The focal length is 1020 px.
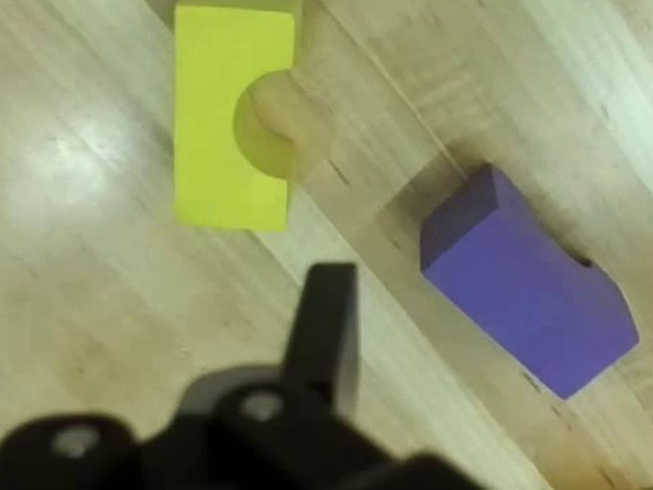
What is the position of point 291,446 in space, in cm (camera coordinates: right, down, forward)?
(-0.3, 2.1, 10.9)

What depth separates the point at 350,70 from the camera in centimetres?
35.8

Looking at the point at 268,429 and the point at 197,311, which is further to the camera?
the point at 197,311

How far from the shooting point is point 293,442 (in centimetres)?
10.9

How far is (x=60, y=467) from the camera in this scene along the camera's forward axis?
105 mm

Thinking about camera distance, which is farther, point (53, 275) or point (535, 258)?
point (53, 275)

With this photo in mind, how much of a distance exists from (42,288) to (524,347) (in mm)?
186

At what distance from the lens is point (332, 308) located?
0.14 metres

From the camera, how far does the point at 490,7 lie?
343mm

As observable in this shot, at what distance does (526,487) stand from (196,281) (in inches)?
6.43

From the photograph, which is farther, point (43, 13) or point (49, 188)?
point (49, 188)

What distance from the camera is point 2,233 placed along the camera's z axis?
0.40 m

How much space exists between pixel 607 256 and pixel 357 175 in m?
0.10

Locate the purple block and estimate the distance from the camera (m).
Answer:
(533, 290), 0.344 m

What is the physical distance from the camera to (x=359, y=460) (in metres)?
0.10

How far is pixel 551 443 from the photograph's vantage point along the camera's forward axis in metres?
0.42

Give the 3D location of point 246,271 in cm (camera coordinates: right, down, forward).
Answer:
(-3.0, 1.0, 39.6)

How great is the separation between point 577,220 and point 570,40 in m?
0.07
